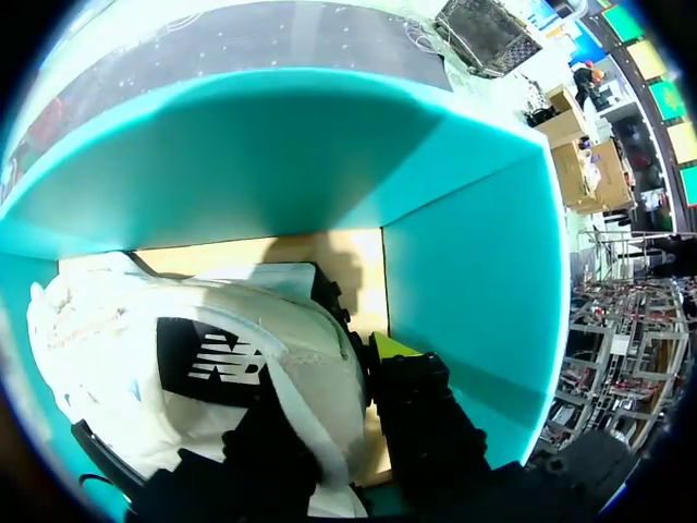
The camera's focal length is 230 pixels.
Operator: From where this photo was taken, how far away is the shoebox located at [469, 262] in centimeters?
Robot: 8.7 cm
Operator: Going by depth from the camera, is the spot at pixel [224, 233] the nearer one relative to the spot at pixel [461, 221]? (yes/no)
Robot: no
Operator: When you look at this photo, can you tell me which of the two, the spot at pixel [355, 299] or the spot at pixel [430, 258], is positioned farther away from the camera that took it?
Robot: the spot at pixel [355, 299]
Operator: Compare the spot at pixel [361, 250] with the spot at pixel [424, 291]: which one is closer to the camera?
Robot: the spot at pixel [424, 291]
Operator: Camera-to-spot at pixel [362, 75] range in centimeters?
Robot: 3.2 cm
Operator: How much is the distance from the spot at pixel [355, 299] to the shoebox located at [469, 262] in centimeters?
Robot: 9.7 cm
